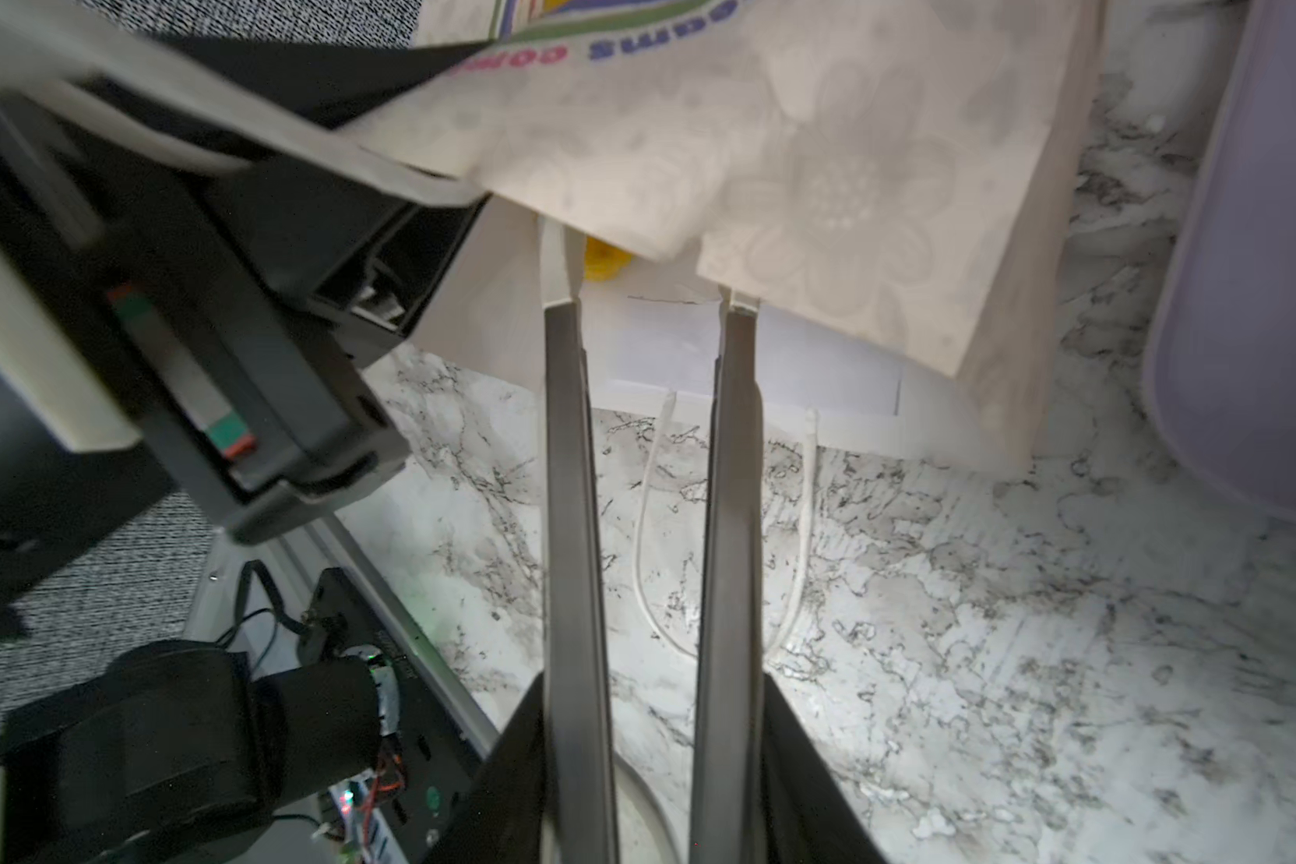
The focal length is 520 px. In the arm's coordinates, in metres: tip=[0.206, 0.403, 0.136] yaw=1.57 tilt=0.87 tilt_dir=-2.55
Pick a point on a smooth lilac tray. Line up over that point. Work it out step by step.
Smooth lilac tray: at (1259, 428)
Spot straight below the gripper: (834, 613)
Gap right in the image ≈ 0.118 m
Gap up in the image ≈ 0.053 m
Image right, in the arm's axes = (cos(yaw), sin(yaw)) = (cos(1.57), sin(1.57)) = (0.001, 1.000)
Image up, in the arm's axes = (-sin(yaw), cos(yaw)) = (-1.000, 0.001)
Move = gap right × image right + gap up × image up = 0.118 × (0.001, 1.000) + 0.053 × (-1.000, 0.001) = (-0.053, 0.118) m
New position = tip + move = (0.206, 0.403) + (-0.053, 0.118) = (0.153, 0.521) m
Length of the move = √((-0.053)² + 0.118²) = 0.129 m
Lined up before the move (within 0.02 m)? 0.129 ≥ 0.02, so no
